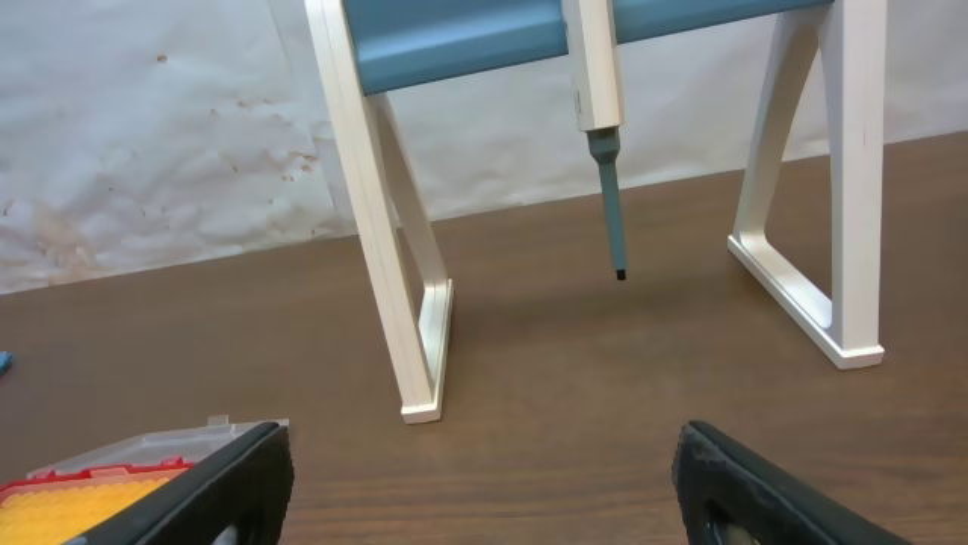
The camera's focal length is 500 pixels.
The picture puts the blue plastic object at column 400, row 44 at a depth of 0.277 m.
